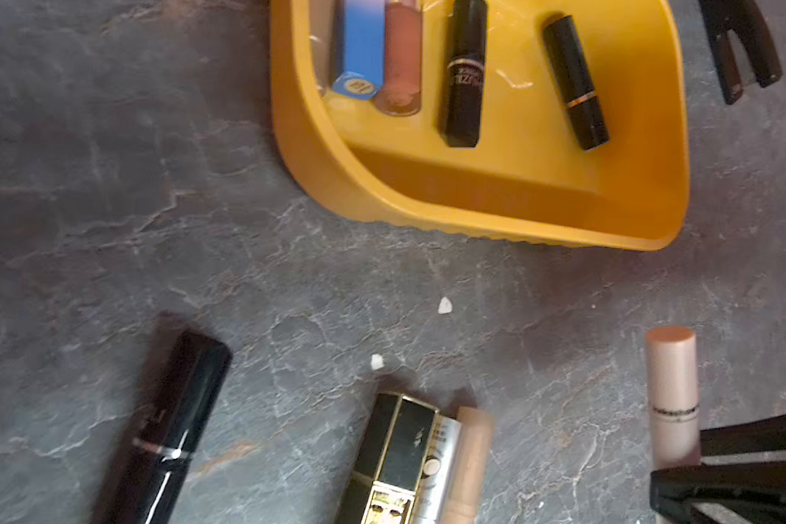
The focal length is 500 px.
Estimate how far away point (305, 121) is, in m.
0.168
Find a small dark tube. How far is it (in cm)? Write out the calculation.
Location: (164, 445)
Endpoints: (131, 447), (187, 470)
Size in the image = sqrt((187 - 131)**2 + (470 - 447)**2) = 61 px
Actual size ~ 1.9 cm
Distance from the camera = focal length * actual size / size in the image = 500 * 1.9 / 61 = 15.6 cm
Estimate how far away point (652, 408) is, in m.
0.198
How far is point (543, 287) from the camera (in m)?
0.316
